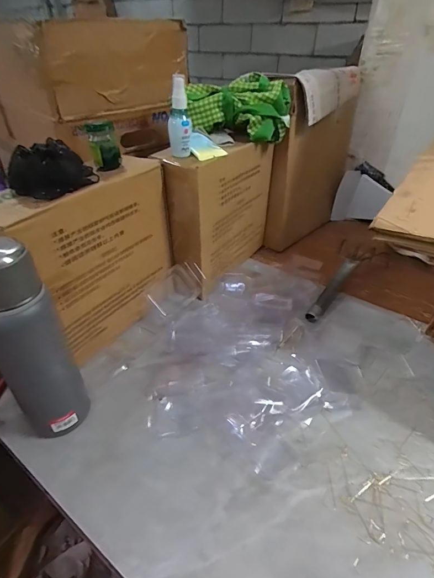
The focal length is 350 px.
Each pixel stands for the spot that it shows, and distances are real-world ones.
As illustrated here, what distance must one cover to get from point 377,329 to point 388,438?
22.8 cm

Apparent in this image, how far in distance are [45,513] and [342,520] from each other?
21.94 inches

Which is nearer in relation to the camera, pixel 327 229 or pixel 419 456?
pixel 419 456

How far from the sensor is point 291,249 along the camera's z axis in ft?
3.02

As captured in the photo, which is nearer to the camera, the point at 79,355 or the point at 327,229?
the point at 79,355

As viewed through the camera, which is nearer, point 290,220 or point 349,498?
point 349,498

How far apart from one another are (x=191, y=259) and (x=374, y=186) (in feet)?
2.06

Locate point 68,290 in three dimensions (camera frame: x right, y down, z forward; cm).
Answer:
(-21.8, 0.2, 51.2)

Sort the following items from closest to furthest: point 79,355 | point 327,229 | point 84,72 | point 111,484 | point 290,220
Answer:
1. point 111,484
2. point 79,355
3. point 84,72
4. point 290,220
5. point 327,229

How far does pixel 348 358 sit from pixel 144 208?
431 mm

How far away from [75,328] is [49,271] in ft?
0.39

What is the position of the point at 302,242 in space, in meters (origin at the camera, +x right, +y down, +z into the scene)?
(0.237, -0.130, 0.964)

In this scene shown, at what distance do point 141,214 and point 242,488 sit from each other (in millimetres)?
434

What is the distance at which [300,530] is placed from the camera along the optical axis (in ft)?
1.29

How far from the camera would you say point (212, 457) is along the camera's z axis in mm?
459

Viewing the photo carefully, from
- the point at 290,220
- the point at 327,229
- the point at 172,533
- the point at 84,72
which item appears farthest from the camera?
the point at 327,229

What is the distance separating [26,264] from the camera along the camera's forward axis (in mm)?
349

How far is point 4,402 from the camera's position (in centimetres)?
53.3

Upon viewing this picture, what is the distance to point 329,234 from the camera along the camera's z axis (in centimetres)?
100.0

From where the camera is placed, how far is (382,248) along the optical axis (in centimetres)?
86.7

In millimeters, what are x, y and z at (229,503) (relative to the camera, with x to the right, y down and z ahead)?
(15, 256, 414)

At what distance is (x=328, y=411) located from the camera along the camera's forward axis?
1.667ft

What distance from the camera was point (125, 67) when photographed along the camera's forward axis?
0.69m
